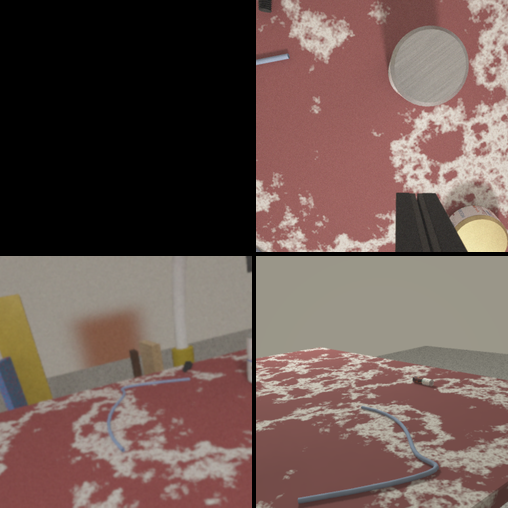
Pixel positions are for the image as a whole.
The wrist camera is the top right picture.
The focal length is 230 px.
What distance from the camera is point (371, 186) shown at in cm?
35.2

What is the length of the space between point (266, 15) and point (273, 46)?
0.040 metres

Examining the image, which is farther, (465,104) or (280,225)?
(280,225)

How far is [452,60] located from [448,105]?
12.6 cm

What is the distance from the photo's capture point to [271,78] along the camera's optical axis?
1.061 feet

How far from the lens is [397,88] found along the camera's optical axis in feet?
0.717

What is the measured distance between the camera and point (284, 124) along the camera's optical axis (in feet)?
1.101

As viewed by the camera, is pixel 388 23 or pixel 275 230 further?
pixel 275 230

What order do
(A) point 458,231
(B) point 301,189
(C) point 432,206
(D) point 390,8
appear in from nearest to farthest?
1. (C) point 432,206
2. (D) point 390,8
3. (A) point 458,231
4. (B) point 301,189

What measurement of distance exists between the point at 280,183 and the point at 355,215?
0.126 m

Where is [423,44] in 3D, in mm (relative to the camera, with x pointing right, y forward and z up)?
(38, 208, 74)

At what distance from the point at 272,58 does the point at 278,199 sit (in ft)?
0.695

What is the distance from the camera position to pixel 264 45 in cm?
31.5

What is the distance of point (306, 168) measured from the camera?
1.141 ft

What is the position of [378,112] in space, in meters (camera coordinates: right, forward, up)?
(-0.006, 0.331, 0.019)

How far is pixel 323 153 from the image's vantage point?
13.51 inches

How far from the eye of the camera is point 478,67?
318 millimetres
